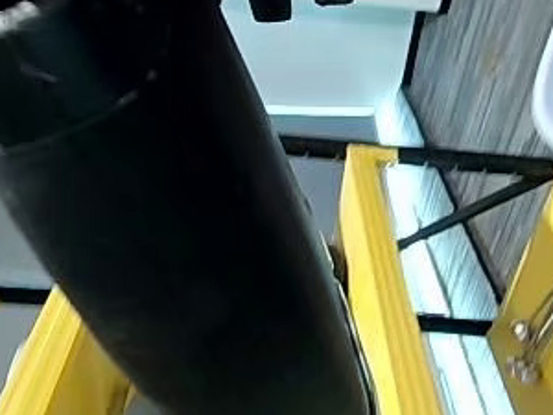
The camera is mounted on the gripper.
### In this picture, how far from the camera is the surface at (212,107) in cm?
6.5 cm

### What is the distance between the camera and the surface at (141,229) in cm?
6.4 cm

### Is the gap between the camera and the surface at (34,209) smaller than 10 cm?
yes

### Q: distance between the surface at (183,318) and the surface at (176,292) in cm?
0.4 cm

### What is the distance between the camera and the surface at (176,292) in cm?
6.8 cm

